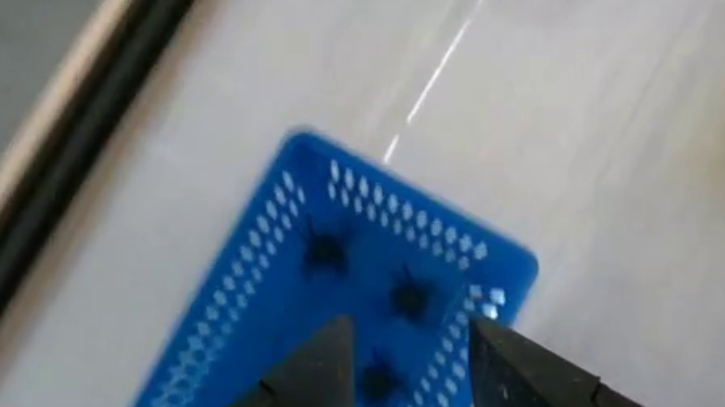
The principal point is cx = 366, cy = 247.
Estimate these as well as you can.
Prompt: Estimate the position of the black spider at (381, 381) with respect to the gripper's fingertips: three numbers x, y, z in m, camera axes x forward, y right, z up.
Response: (0.142, -0.003, -0.046)

